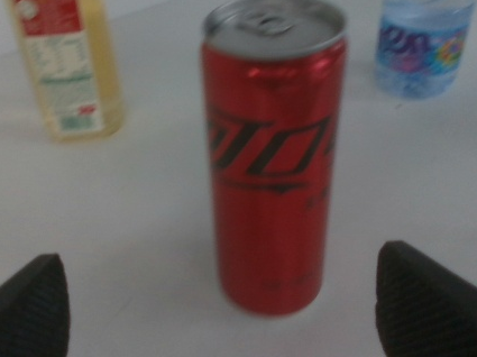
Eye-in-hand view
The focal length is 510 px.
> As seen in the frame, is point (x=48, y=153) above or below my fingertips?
Above.
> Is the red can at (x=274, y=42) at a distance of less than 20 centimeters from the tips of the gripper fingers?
Yep.
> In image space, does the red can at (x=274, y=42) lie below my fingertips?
Nope.
